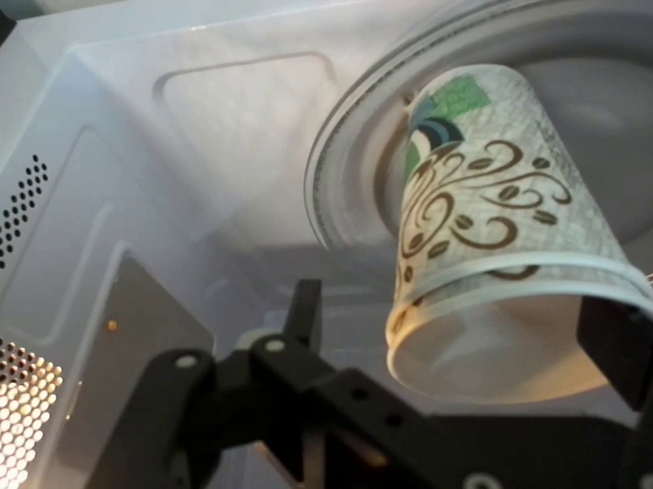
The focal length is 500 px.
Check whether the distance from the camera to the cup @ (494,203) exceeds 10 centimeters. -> yes
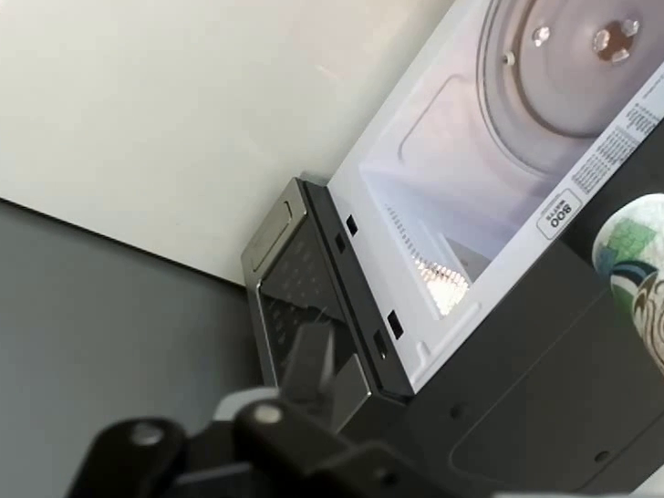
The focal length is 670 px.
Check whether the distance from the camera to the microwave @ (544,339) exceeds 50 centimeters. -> no
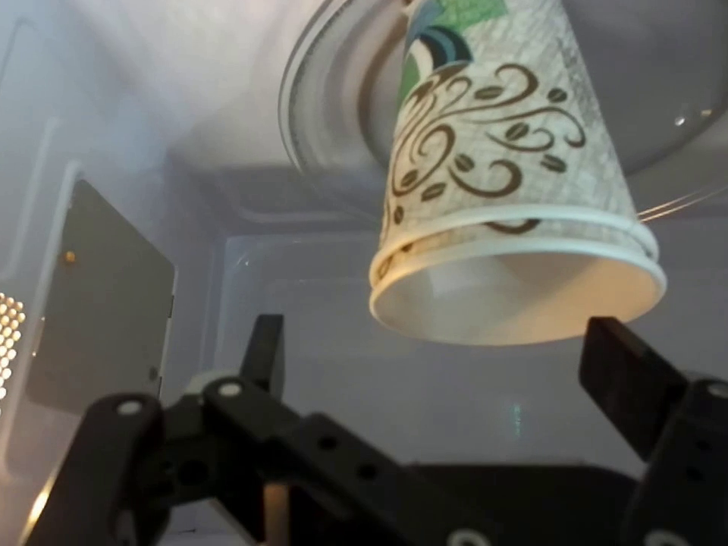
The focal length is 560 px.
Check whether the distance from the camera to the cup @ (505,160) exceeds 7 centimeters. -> yes
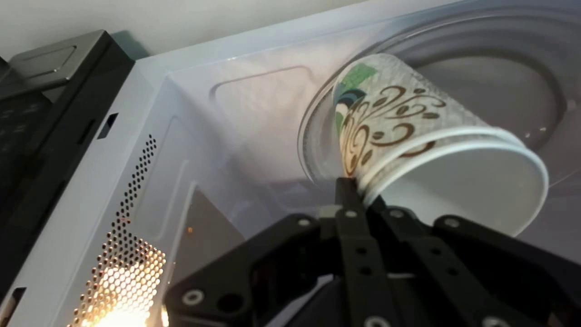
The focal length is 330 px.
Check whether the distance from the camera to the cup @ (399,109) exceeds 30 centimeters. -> no
